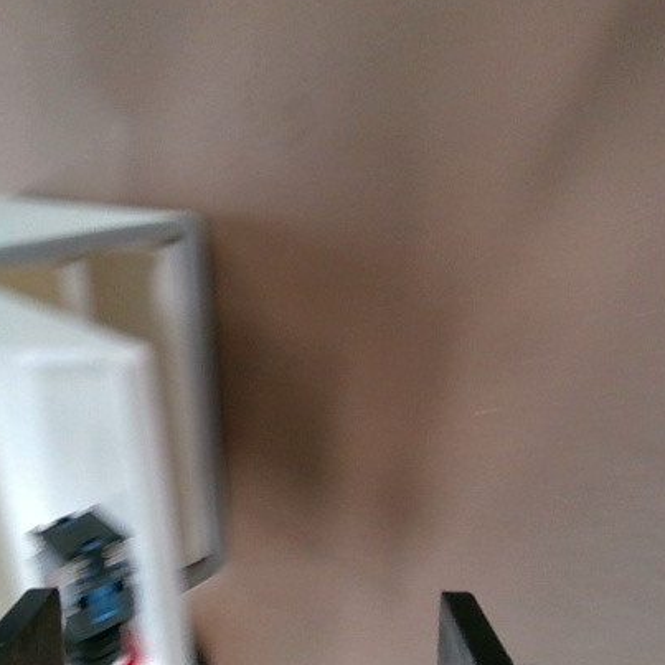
The distance from the fingertips to the button @ (88, 601) is 12.2 cm.
